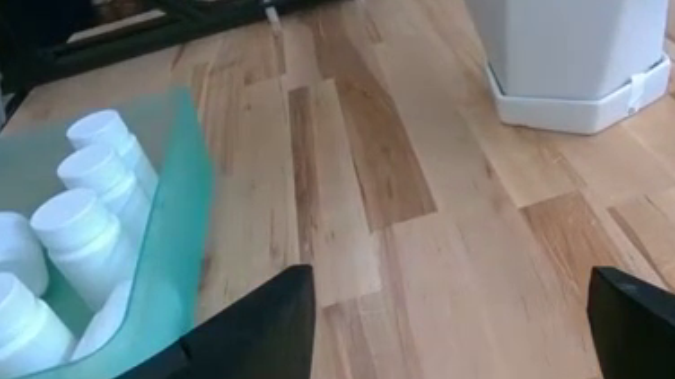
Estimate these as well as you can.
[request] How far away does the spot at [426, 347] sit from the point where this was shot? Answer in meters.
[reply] ~0.277 m
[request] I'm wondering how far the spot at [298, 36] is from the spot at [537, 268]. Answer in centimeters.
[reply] ~44.2 cm
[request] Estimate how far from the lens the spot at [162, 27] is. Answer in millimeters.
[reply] ~757 mm
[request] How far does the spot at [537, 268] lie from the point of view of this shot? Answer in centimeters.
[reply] ~29.3 cm
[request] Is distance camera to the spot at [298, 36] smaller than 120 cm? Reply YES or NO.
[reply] YES
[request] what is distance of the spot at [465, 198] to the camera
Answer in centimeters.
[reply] ~35.4 cm
